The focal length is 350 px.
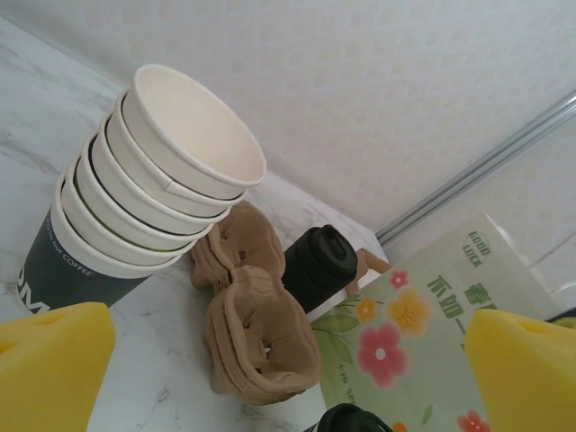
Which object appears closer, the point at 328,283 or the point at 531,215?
the point at 328,283

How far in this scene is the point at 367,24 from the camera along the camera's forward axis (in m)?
0.552

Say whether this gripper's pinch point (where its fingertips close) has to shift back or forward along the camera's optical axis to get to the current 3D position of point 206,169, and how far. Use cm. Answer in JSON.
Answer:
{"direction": "forward", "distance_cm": 7.0}

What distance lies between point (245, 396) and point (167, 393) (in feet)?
0.211

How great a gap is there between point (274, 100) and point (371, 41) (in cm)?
18.5

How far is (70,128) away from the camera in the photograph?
0.390 meters

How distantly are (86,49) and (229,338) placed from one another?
1.497 feet

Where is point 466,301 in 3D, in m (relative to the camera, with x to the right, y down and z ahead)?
(0.172, 0.084, 0.335)

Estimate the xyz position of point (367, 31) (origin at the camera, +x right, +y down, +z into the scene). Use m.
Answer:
(0.130, -0.293, 0.561)

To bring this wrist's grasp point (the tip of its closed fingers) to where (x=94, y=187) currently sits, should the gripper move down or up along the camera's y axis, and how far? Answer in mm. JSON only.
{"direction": "up", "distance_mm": 43}

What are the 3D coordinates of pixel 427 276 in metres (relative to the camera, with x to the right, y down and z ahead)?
(0.150, 0.066, 0.374)

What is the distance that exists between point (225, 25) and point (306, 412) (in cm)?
51.9

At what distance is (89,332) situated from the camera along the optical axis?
85mm

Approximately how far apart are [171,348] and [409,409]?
0.237 m

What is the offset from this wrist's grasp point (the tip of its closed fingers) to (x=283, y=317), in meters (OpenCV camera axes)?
(-0.004, 0.077, 0.270)

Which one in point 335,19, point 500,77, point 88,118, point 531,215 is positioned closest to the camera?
point 88,118

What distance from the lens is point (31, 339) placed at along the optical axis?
0.231 ft

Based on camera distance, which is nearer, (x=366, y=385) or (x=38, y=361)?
(x=38, y=361)

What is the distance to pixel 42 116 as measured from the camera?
37.1 cm

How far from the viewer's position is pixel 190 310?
1.168ft

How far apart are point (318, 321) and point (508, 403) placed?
396 mm

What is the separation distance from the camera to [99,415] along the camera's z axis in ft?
0.796

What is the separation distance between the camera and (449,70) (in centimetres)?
65.2

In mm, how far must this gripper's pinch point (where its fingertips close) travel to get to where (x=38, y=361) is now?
57

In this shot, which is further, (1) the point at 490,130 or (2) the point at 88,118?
(1) the point at 490,130

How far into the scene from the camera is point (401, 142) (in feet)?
2.514

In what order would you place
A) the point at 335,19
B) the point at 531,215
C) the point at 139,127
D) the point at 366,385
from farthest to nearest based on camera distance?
1. the point at 531,215
2. the point at 335,19
3. the point at 366,385
4. the point at 139,127
